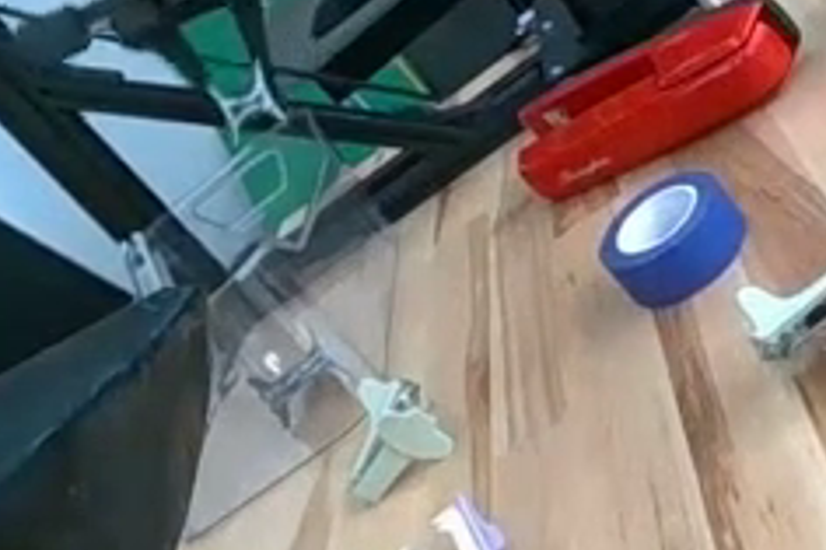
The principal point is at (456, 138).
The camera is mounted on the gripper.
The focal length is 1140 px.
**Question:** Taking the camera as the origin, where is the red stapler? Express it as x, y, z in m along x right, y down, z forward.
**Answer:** (0.104, -0.026, 0.585)

